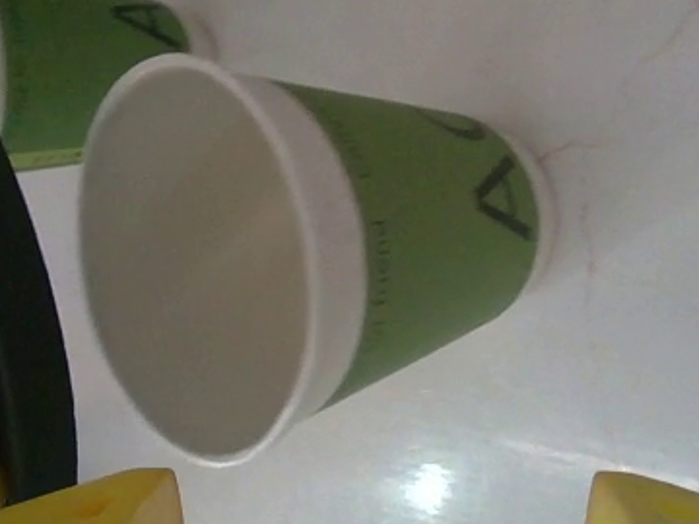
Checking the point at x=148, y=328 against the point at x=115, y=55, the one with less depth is the point at x=148, y=328.
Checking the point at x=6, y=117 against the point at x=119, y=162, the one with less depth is the point at x=119, y=162.
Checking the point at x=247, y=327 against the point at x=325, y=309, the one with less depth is the point at x=325, y=309.
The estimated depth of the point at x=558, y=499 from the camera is 233 mm.
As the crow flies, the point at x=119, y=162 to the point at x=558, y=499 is 161 mm.
